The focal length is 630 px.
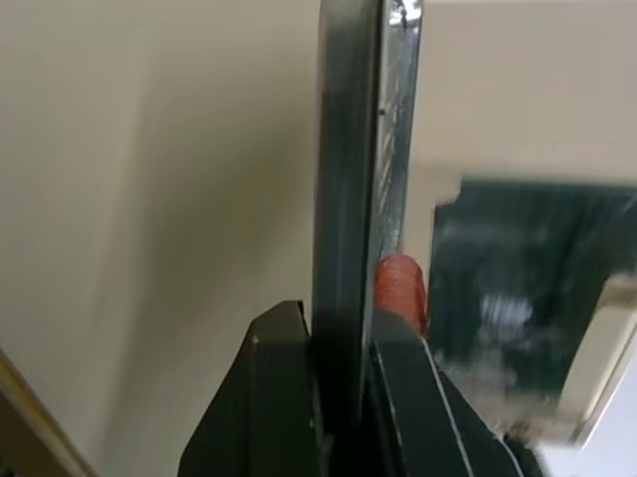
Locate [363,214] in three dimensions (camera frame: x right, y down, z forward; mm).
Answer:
(5, -2, 67)

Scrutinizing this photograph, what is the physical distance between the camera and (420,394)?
2.61 inches

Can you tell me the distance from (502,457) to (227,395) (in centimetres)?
3.0

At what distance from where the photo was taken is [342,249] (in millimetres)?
69

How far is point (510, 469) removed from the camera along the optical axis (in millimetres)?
63

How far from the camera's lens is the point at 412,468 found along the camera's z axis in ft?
0.20

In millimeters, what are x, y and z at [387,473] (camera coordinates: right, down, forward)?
(7, 24, 62)

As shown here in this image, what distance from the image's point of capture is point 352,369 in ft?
0.23

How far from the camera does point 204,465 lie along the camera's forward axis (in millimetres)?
63

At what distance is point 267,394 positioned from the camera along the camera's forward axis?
0.216 feet

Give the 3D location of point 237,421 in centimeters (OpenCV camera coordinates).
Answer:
(-0.9, 2.0, 6.6)

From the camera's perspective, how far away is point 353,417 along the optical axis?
68 mm

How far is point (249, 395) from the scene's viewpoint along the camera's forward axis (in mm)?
67
